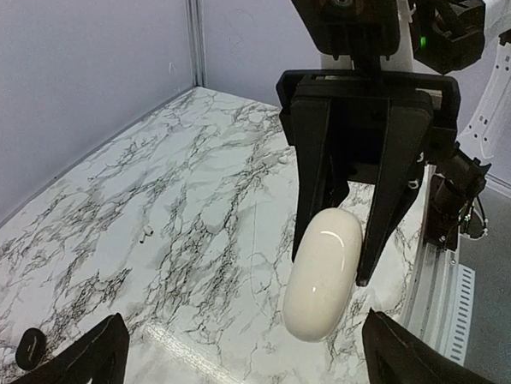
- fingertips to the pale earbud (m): 0.03
